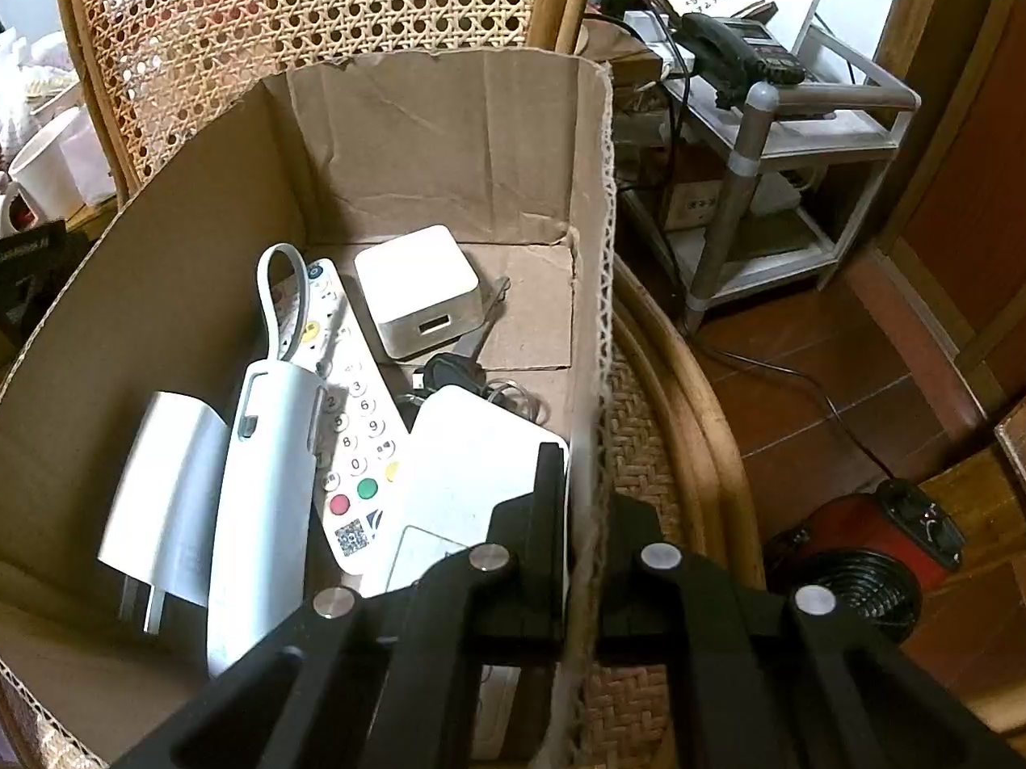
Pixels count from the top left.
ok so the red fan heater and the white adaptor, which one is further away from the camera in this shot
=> the red fan heater
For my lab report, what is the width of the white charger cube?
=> about 4.6 cm
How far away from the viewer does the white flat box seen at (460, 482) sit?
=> about 13.9 cm
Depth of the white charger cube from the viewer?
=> about 19.5 cm
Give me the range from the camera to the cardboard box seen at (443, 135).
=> about 20.4 cm
